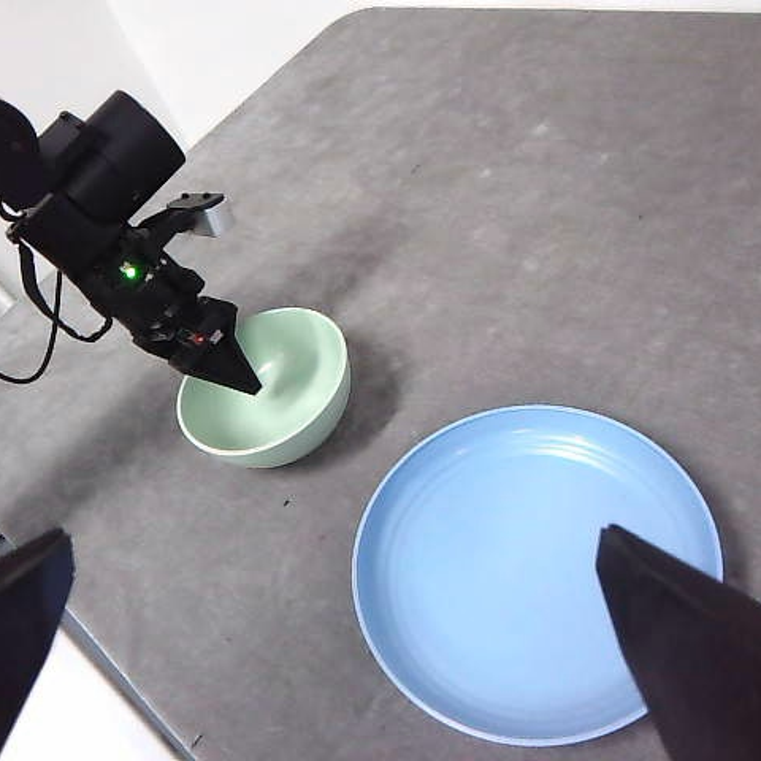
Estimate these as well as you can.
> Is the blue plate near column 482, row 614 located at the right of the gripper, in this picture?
yes
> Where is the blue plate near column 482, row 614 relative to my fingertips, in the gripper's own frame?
right by 3.3 in; down by 7.8 in; forward by 8.8 in
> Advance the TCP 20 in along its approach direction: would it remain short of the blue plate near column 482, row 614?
no
